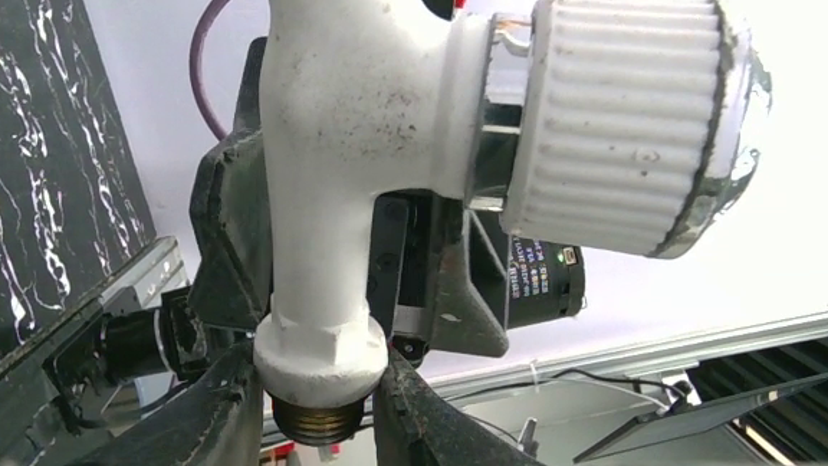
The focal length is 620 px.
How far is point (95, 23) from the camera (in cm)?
75.8
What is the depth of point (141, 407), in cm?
62.0
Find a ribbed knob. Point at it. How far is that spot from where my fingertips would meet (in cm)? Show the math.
Where the fingertips would meet: at (316, 353), depth ≈ 14.9 cm
Ribbed knob: at (627, 176), depth ≈ 8.6 cm
Ahead = object depth - fingertip depth = 8.6 - 14.9 = -6.3 cm
Right of the fingertips ≈ 4.4 cm
Down from the fingertips ≈ -3.2 cm
Distance = sqrt(ahead^2 + right^2 + down^2) = sqrt((-6.3)^2 + 4.4^2 + (-3.2)^2) = 8.3 cm
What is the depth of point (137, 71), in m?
0.776
